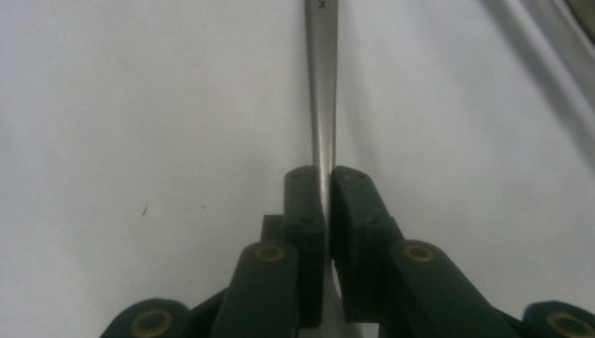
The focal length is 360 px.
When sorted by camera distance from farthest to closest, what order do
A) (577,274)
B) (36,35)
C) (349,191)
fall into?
(36,35), (577,274), (349,191)

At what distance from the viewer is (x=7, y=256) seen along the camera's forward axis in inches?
5.44

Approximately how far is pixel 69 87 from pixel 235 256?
96 millimetres

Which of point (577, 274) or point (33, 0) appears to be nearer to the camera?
point (577, 274)

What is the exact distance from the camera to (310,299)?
0.240 feet

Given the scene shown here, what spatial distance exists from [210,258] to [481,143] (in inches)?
4.22

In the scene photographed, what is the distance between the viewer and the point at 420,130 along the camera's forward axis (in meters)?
0.131

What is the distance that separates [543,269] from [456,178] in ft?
0.139

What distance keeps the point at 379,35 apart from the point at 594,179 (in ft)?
0.298

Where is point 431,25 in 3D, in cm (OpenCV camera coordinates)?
(5.0, -5.4, 13.4)

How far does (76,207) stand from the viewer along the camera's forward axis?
13.8 centimetres

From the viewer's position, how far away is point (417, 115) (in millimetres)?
131

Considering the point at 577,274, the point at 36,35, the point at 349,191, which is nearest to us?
the point at 349,191

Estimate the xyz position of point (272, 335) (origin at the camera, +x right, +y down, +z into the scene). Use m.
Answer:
(-0.003, 0.023, 0.048)

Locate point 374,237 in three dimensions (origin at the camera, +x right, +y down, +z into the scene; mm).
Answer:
(16, 14, 72)

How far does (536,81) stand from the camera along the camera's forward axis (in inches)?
5.07

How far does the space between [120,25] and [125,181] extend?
0.064 meters

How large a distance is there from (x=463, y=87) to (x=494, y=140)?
0.022 metres

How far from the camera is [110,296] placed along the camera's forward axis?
5.26 inches

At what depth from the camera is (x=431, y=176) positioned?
129 mm

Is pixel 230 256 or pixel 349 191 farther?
pixel 230 256

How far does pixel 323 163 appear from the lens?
0.352 feet
